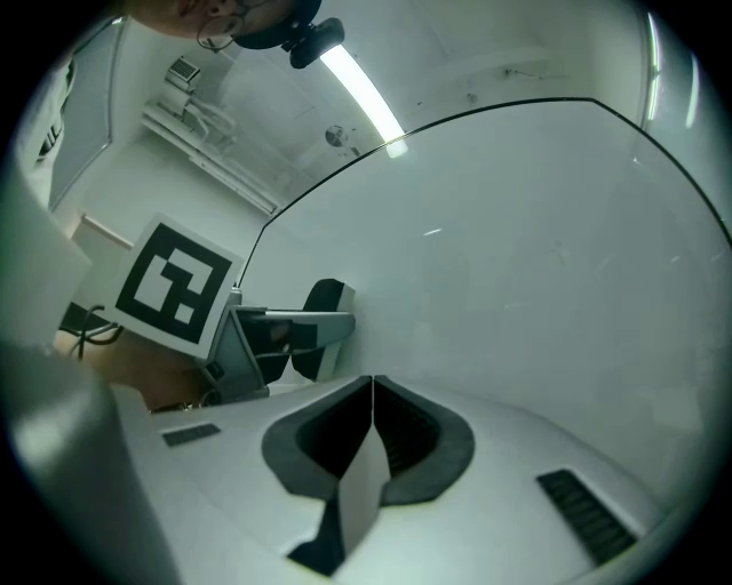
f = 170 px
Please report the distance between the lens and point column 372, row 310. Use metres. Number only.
0.194
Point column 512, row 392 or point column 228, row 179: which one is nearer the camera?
point column 512, row 392
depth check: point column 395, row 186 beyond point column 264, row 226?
nope
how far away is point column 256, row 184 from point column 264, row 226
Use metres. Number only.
1.572
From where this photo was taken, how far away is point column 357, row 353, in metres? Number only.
0.182
